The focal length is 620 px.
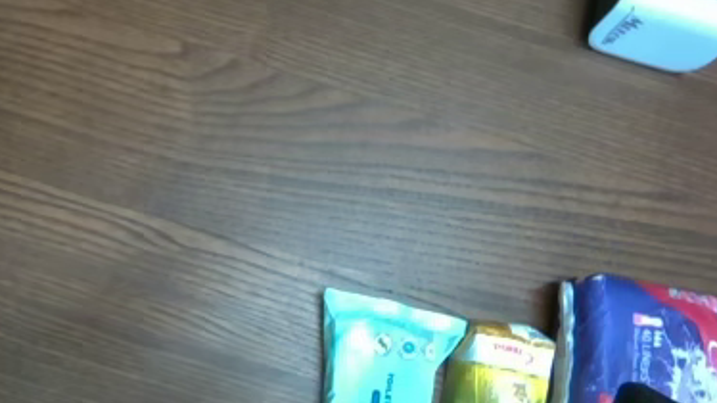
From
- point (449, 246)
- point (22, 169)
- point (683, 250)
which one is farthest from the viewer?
point (683, 250)

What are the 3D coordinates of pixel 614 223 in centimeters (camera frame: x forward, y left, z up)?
(46.5, -17.7, -1.5)

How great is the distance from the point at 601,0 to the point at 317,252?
11.08 inches

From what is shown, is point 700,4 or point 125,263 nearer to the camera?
point 125,263

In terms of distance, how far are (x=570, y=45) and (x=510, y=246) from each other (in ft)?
0.535

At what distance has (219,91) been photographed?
1.371 feet

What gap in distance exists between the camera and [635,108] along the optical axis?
0.489 meters

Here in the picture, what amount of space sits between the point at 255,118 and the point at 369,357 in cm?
17.4

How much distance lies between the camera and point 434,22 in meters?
0.467

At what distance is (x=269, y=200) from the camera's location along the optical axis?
410 mm

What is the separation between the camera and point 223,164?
40.8cm

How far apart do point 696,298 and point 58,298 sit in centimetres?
39.7

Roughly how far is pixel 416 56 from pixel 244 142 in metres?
0.141

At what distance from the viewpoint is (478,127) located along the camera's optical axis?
45.7cm

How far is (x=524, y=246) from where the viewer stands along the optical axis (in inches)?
17.55

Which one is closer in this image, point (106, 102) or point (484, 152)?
point (106, 102)

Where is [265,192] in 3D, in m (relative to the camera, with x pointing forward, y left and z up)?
(0.411, 0.063, 0.006)

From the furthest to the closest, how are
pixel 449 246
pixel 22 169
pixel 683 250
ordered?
1. pixel 683 250
2. pixel 449 246
3. pixel 22 169

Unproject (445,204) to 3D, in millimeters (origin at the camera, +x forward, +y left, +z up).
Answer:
(439, -58, -2)

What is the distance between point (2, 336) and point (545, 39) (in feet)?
1.406

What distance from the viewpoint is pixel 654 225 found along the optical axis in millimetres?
472

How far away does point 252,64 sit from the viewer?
42.7cm
